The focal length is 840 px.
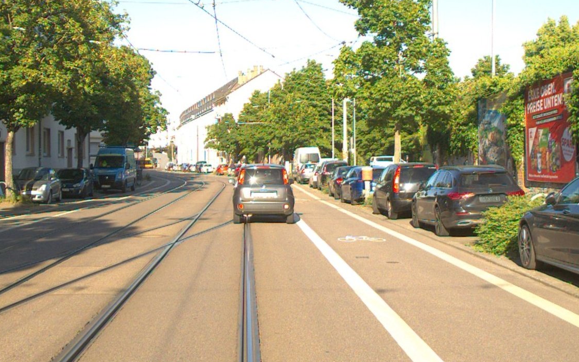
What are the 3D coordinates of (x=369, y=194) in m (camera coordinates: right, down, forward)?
(2.92, 0.46, 30.74)

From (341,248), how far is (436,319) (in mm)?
6987

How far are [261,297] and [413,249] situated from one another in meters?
6.08

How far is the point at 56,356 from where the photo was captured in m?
6.81

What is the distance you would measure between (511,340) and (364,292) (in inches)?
113

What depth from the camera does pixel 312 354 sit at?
6.92 metres

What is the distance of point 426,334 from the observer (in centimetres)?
778

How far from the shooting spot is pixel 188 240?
17.0m

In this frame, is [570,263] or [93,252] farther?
[93,252]

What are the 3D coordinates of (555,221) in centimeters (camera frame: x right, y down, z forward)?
(355, 52, 1127)

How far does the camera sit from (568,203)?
36.6ft

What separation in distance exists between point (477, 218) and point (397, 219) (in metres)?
6.48

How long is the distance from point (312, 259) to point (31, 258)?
15.5 ft

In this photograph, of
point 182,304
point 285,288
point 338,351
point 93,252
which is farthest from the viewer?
point 93,252

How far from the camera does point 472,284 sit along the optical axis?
35.9 ft

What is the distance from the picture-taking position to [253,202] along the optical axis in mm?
21043

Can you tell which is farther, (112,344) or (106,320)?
(106,320)

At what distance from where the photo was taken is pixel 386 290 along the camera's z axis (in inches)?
408

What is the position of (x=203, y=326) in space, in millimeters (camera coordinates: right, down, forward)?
(-829, 1333, 8075)

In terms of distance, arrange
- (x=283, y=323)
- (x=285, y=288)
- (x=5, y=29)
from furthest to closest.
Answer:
(x=5, y=29)
(x=285, y=288)
(x=283, y=323)

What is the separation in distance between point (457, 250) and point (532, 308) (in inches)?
228

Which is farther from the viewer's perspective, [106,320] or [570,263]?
[570,263]

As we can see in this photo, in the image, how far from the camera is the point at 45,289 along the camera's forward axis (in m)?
10.5
